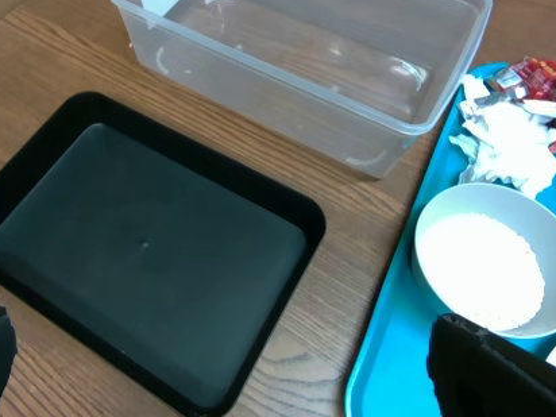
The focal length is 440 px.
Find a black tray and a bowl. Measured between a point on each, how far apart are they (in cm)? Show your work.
Black tray: at (147, 240), depth ≈ 39.1 cm
Bowl: at (493, 200), depth ≈ 35.9 cm
Gap in the image plane ≈ 29.3 cm
Depth gap = 39.1 - 35.9 = 3.2 cm
Distance = √(gap in the image plane² + depth gap²) = √(29.3² + 3.2²) = 29.5 cm
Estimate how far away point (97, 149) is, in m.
0.439
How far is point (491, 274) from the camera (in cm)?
35.0
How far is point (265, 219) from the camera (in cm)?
39.5
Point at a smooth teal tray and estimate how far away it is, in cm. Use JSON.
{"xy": [390, 390], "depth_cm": 32.5}
